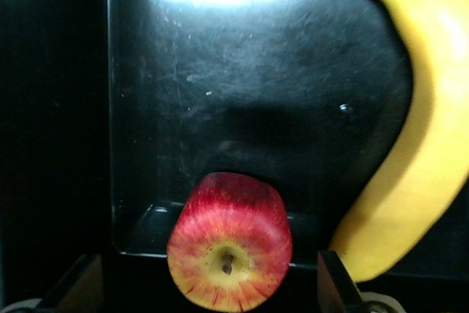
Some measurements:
Would the right arm have the shorter reach to the banana, if arms stood at the photo's left and right edges? yes
If this photo were turned upside down, would the banana show up to the right or left of the apple? left
